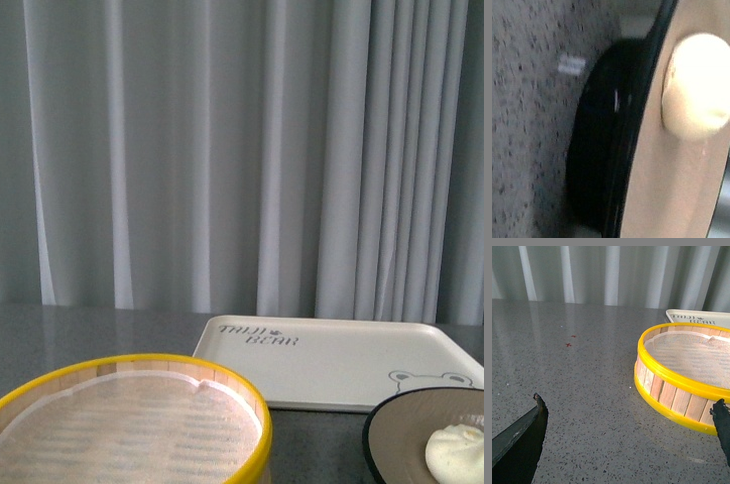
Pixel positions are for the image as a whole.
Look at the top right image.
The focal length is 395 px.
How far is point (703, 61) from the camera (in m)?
0.197
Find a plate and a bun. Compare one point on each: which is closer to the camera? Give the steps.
Plate: pixel (656, 219), depth ≈ 25.1 cm
Bun: pixel (702, 85), depth ≈ 19.5 cm
Comparison: 19.5 < 25.1
Closer: bun
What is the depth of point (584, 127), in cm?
18.3
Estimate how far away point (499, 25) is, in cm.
12.9
